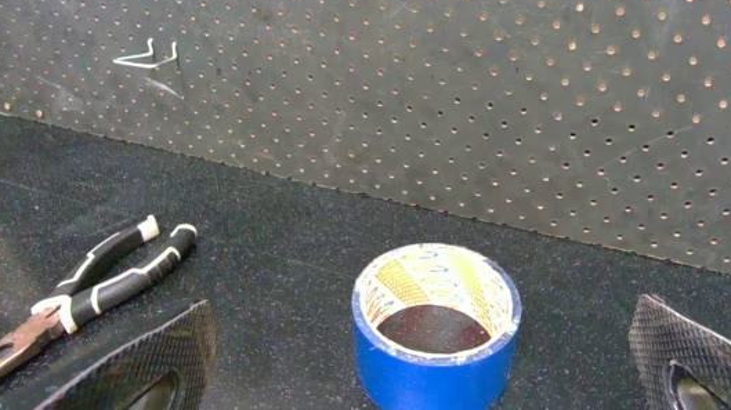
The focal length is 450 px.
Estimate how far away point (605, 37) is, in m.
0.306
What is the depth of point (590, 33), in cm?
30.8
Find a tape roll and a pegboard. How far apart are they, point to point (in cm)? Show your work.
Tape roll: pixel (424, 370), depth ≈ 20.9 cm
Pegboard: pixel (594, 98), depth ≈ 32.3 cm
Offset across the image ≈ 18.8 cm
Depth offset = 32.3 - 20.9 = 11.4 cm
Distance = √(offset across the image² + depth offset²) = √(18.8² + 11.4²) = 22.0 cm
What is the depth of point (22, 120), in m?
0.520
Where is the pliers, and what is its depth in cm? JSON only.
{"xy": [82, 298], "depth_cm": 28.1}
